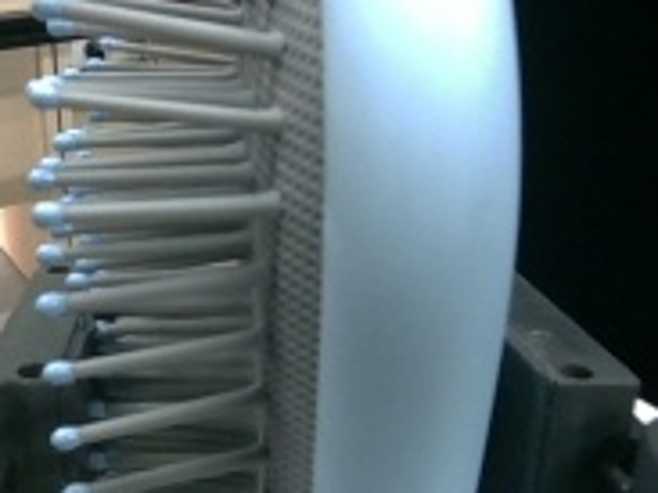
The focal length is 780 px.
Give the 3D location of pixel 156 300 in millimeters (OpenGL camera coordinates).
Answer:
(-18, -6, -79)

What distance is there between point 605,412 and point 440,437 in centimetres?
2.1

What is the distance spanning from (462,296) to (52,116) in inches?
62.86

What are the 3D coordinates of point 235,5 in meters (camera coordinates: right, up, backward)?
(-0.010, 0.025, -0.080)

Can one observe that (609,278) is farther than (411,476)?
Yes

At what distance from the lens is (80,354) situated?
0.08 meters

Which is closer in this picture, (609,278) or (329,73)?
(329,73)

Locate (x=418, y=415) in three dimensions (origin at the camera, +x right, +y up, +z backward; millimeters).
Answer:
(7, -15, -69)

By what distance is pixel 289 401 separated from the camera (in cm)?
7.4

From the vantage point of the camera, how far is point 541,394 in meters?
0.08

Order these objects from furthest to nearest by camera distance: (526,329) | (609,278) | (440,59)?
1. (609,278)
2. (526,329)
3. (440,59)

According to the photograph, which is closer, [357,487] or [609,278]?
[357,487]

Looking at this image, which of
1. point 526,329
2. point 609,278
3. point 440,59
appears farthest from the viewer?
point 609,278

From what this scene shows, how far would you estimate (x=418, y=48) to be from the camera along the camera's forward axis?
6.4cm

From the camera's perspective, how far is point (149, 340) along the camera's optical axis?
0.08m

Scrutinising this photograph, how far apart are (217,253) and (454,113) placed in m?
0.03

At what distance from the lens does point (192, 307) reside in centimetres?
8.0

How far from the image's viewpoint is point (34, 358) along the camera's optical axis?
78 mm

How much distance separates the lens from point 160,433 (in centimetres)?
8.1

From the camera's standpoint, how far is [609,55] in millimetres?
1119

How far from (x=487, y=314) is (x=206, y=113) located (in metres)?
0.03

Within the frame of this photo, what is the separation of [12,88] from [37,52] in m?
0.09
